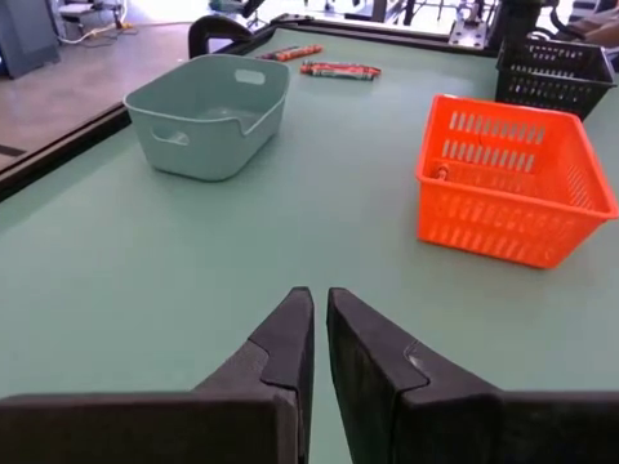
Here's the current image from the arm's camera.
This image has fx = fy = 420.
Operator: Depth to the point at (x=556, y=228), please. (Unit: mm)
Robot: 279
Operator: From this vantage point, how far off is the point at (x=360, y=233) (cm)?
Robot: 33.3
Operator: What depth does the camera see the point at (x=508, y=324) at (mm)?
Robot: 271
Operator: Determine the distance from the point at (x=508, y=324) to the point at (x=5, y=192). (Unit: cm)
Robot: 40.2
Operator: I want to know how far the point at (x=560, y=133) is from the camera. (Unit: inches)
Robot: 14.2
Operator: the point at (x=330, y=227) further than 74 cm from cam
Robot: no
